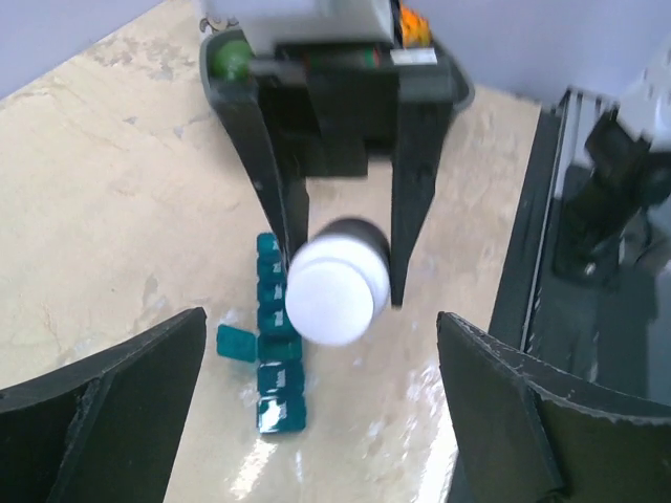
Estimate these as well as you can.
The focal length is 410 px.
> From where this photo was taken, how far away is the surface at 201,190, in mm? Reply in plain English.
Measured from the camera, the surface at 201,190 is 493 mm away.
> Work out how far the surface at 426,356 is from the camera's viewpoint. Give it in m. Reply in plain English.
The surface at 426,356 lies at roughly 0.393 m from the camera.
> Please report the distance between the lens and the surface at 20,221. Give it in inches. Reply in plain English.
The camera sees the surface at 20,221 at a depth of 17.6 in.
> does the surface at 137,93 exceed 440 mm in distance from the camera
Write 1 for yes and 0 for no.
1
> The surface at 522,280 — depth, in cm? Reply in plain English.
In camera coordinates, the surface at 522,280 has a depth of 45.5 cm.
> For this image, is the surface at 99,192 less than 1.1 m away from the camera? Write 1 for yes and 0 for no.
1
